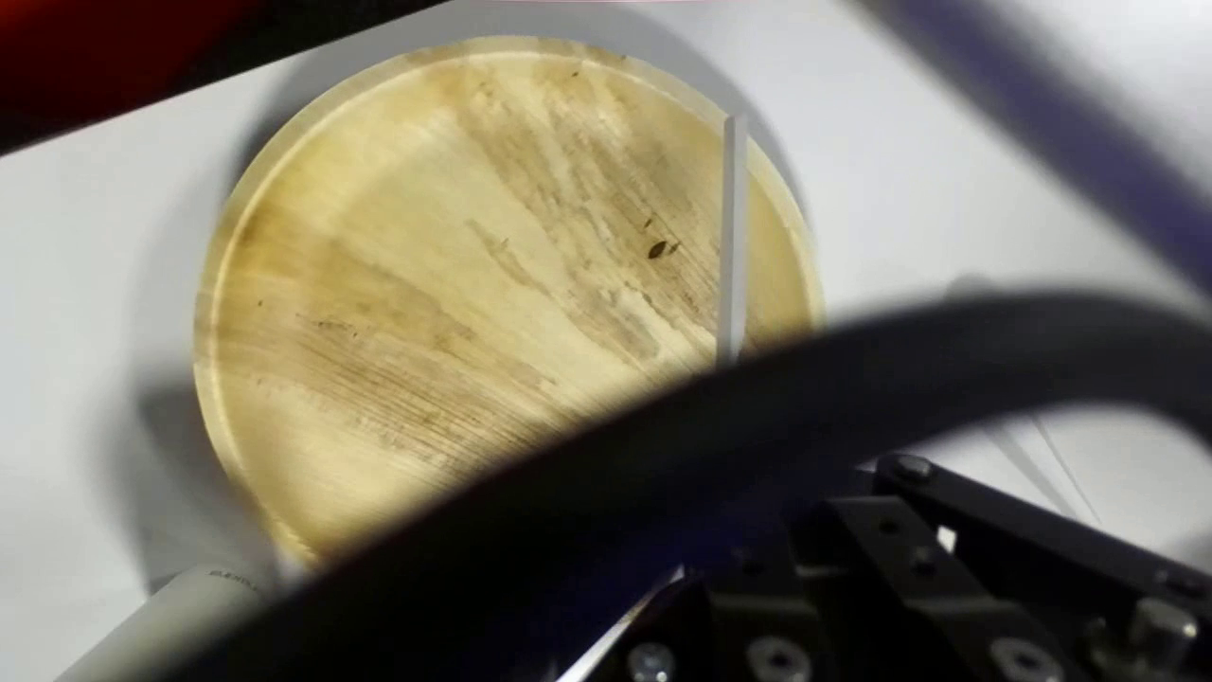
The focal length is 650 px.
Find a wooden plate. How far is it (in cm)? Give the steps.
Position in the image: (407, 265)
Opposite edges: (197, 391), (718, 128)
Apparent size = sqrt((718 - 197)^2 + (391 - 128)^2) = 584 px
Physical size: about 22.8 cm
Distance = focal length * physical size / apparent size = 650 * 22.8 / 584 = 25.4 cm
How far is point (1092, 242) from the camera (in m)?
0.314
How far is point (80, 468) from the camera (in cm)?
27.7
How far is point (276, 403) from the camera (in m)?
0.270
